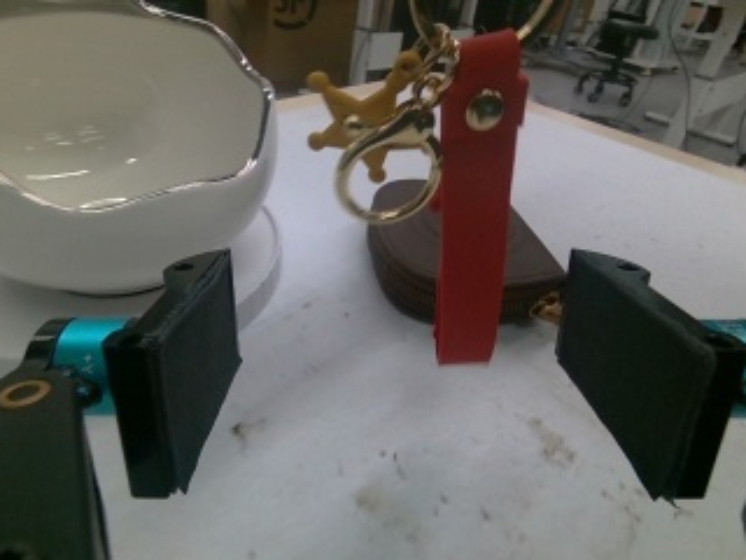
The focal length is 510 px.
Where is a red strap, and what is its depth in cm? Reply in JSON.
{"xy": [479, 152], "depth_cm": 11.7}
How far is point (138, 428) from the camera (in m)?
0.07
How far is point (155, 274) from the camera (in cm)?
18.7
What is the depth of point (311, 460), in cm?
17.5
